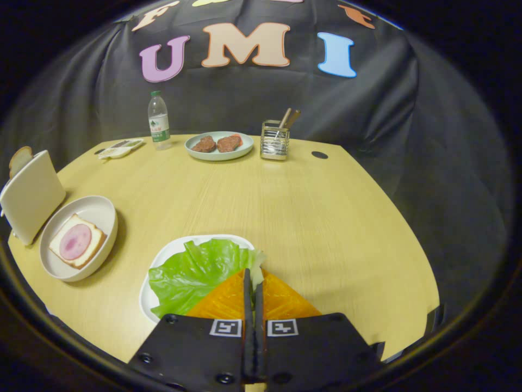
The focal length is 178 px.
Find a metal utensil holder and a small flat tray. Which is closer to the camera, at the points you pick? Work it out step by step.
Metal utensil holder: at (275, 141), depth: about 44.9 cm
Small flat tray: at (120, 147), depth: about 52.1 cm
Compare the depths: 44.9 < 52.1
Closer to the camera: metal utensil holder
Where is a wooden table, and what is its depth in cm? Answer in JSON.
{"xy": [252, 201], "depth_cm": 33.3}
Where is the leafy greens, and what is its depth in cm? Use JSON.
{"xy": [192, 272], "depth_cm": 16.5}
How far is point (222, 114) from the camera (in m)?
0.71
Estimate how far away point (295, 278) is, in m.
0.21
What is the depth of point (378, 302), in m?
0.17
